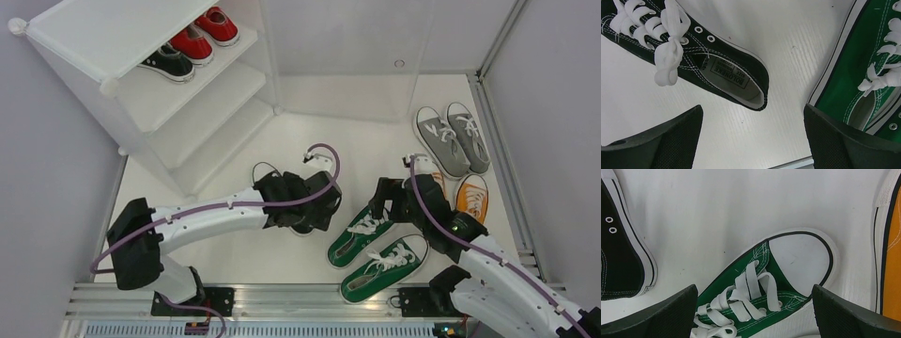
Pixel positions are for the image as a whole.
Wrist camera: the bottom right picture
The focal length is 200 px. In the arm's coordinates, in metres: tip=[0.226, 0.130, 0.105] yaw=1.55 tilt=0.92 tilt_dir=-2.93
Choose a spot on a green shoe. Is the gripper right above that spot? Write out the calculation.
Green shoe: pixel (762, 291)
Going straight down, the gripper lands at: (766, 284)
Offset right in the image ≈ -0.006 m
Offset up in the image ≈ -0.008 m
Image right, in the arm's axes = (cos(yaw), sin(yaw)) = (cos(1.55), sin(1.55)) = (0.021, 1.000)
Image up, in the arm's axes = (-sin(yaw), cos(yaw)) = (-1.000, 0.021)
Move = offset right × image right + offset up × image up = -0.006 × (0.021, 1.000) + (-0.008) × (-1.000, 0.021) = (0.008, -0.006) m
New position = tip + move = (0.226, 0.130) + (0.008, -0.006) = (0.234, 0.124) m
Length of the move = √(0.008² + (-0.006)²) = 0.010 m
Lined up (within 0.02 m)? 0.010 < 0.02, so yes
